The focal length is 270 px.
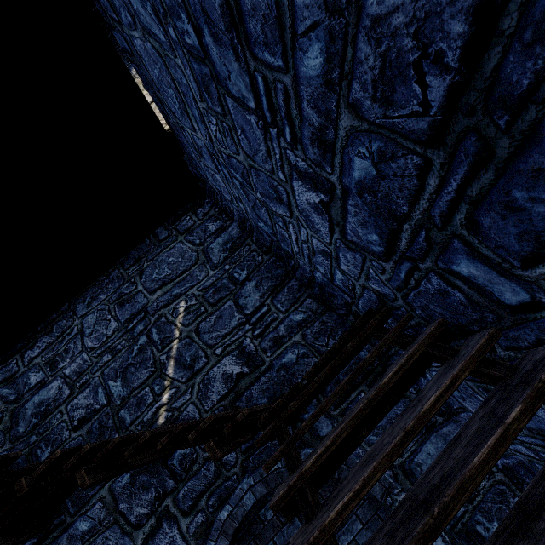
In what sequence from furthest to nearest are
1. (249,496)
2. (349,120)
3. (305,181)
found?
(249,496) → (305,181) → (349,120)

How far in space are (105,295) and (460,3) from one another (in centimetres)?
670

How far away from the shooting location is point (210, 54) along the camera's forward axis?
224 cm

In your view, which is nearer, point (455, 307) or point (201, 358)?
point (455, 307)

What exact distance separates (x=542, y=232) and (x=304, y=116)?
149 centimetres

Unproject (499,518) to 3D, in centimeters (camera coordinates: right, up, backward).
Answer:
(288, -312, -346)

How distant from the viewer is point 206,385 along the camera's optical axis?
4766mm

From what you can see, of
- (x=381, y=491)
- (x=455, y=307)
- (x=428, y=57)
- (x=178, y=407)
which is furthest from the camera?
(x=178, y=407)

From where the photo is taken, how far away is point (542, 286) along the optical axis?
4.58ft

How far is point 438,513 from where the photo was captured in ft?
3.78

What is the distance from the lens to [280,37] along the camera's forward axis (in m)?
1.55

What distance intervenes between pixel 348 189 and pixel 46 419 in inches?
257

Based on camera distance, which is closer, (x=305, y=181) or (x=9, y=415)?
(x=305, y=181)

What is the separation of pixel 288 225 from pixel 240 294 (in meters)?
2.06

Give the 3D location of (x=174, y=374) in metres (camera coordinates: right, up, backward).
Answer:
(-1.77, -1.85, -4.94)

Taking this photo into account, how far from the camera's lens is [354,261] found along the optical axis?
2.94m

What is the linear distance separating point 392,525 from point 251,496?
3419 millimetres

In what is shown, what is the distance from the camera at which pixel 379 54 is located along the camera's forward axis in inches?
47.1

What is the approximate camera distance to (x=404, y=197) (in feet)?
5.57

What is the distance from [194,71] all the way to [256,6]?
1.41m

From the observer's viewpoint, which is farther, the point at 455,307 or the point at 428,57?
the point at 455,307

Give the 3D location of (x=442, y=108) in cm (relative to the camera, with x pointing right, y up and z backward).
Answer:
(72, 70, -116)

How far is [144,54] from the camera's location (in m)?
3.41
